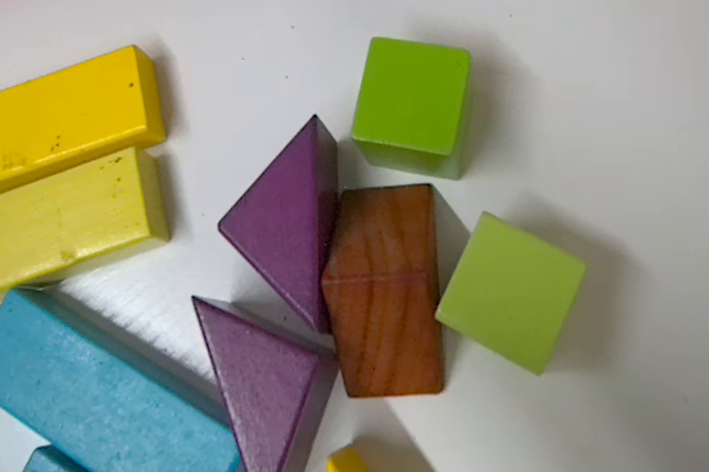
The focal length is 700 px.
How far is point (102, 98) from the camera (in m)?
0.23
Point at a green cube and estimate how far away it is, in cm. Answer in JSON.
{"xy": [511, 292], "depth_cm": 18.0}
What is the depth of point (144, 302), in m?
0.23
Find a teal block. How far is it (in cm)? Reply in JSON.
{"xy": [84, 391], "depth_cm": 20.7}
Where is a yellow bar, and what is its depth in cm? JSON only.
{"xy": [84, 214], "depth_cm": 22.1}
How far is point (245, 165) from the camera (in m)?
0.23
